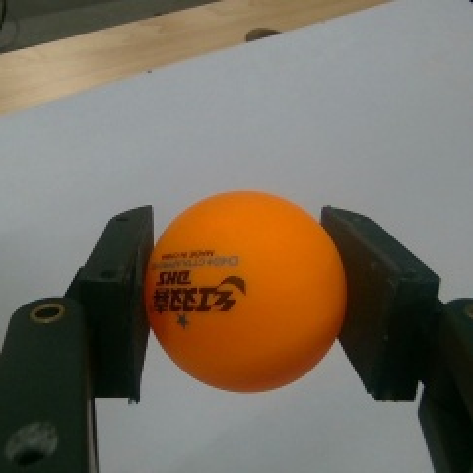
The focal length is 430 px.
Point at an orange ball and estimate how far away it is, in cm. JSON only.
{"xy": [247, 284], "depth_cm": 7.9}
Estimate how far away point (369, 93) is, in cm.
37.2
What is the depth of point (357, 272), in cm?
8.6
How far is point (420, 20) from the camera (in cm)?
45.0
